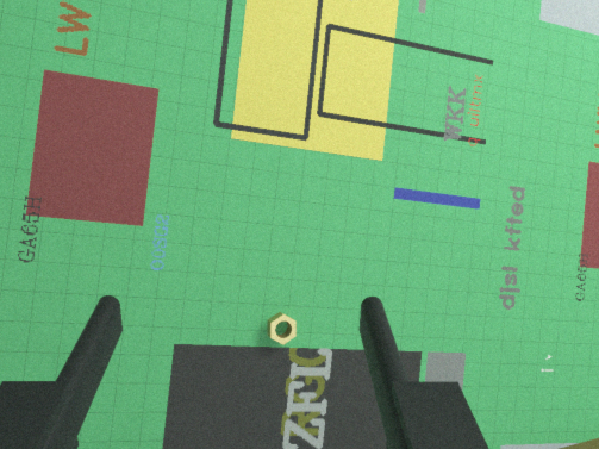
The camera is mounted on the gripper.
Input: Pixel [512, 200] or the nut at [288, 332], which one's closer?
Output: The nut at [288, 332].
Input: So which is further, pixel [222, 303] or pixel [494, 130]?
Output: Pixel [494, 130].
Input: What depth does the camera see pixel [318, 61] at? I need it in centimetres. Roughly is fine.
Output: 28 cm.
